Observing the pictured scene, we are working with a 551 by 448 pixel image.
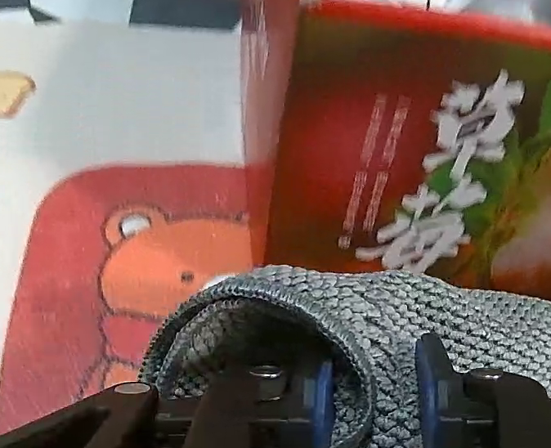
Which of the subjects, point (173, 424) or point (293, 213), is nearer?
point (173, 424)

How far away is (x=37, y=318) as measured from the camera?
0.726ft

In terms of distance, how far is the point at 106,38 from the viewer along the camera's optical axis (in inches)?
14.86

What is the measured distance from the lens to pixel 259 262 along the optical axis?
224mm

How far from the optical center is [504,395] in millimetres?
89

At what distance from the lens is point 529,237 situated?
0.713ft

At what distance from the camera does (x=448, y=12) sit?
158mm

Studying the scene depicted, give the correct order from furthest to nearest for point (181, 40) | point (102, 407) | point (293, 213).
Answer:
1. point (181, 40)
2. point (293, 213)
3. point (102, 407)

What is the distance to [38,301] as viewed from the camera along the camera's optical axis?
8.95 inches

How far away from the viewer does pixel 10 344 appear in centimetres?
21.1

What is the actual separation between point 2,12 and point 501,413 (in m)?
0.43

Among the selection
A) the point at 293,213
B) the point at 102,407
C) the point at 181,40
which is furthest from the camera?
the point at 181,40

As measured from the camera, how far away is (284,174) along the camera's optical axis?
190 mm

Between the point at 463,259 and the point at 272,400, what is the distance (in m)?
0.15

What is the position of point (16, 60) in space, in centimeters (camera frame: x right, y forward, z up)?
(-16.5, 34.9, 9.9)

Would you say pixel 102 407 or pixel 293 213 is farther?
pixel 293 213

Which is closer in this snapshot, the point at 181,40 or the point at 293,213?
the point at 293,213

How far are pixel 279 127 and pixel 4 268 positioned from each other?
0.14m

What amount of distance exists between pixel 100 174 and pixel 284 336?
0.18 metres

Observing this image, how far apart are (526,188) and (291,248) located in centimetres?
8.4

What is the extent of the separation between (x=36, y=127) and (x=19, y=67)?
0.224 ft

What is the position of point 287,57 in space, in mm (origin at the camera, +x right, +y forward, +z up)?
(3, 170, 47)

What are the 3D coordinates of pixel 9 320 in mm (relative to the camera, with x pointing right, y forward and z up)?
(-103, 219, -37)
